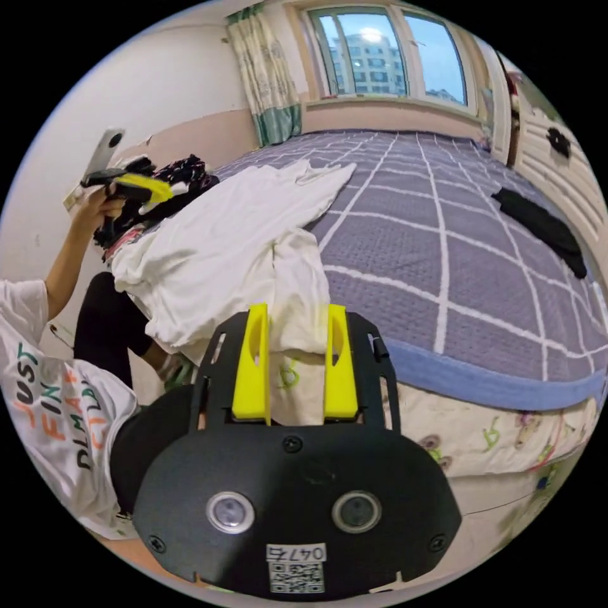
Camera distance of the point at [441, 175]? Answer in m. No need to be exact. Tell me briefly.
I'd estimate 0.59 meters.
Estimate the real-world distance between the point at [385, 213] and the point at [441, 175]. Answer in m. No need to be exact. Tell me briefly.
roughly 0.64 meters
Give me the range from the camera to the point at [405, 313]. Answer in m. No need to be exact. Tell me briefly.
Roughly 0.26 meters.
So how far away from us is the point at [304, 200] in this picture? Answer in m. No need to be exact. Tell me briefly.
I'd say 0.56 meters.
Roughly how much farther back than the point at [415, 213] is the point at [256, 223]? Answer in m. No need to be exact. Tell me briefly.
The point at [256, 223] is farther by 0.11 meters.
